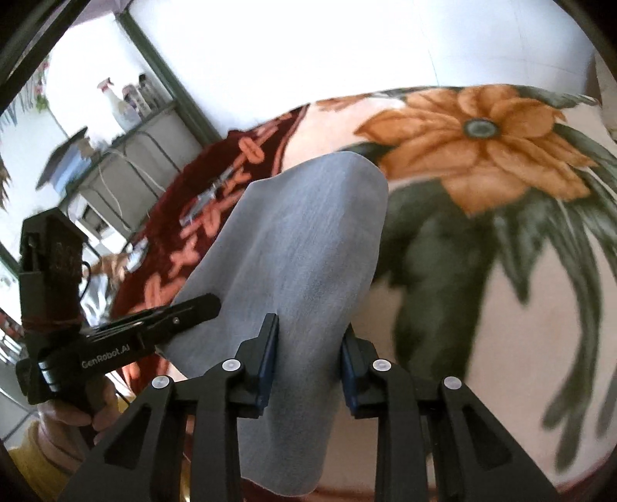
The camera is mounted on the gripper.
distant one of the surface at column 476, row 106, the surface at column 336, row 317:
The surface at column 476, row 106.
measured depth of the surface at column 183, row 191:
600 mm.
distance from camera to the surface at column 308, row 94:
652 mm.
the surface at column 302, row 187/the surface at column 445, row 145 closer to camera:
The surface at column 302, row 187.
the surface at column 445, row 145 / the surface at column 302, row 187 distance:
312 mm.
